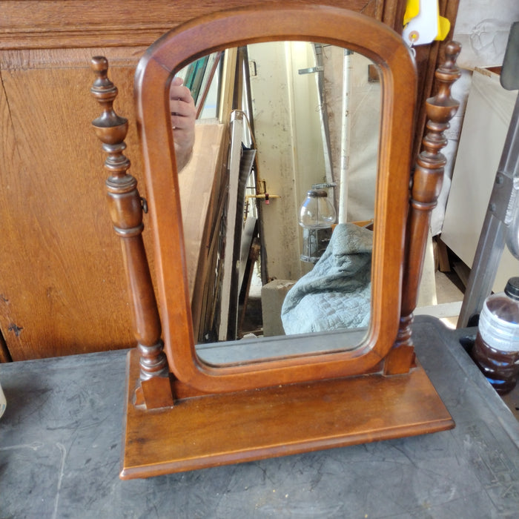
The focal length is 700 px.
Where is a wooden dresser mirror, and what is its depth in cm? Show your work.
Pixel: (311, 377)
Edges: (251, 459), (296, 7)
Span in the image = √((296 − 251)² + (459 − 7)²) = 454 px
Physical span ≈ 59.7 cm
Depth = focal length × physical span ÷ span in the image = 700 × 59.7 ÷ 454 = 92.0 cm
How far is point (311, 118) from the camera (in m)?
0.935
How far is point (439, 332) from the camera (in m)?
1.146
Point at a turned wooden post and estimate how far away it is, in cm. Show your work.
Pixel: (129, 237)
Edges: (99, 56), (156, 406)
Span in the image = √((156 − 99)² + (406 − 56)²) = 355 px
Physical span ≈ 42.8 cm
Depth = focal length × physical span ÷ span in the image = 700 × 42.8 ÷ 355 = 84.4 cm
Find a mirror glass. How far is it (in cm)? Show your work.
Pixel: (279, 199)
Edges: (270, 357), (291, 41)
Span in the image = √((291 − 270)² + (357 − 41)²) = 317 px
Physical span ≈ 43.5 cm
Depth = focal length × physical span ÷ span in the image = 700 × 43.5 ÷ 317 = 96.1 cm
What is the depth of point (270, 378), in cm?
96.1
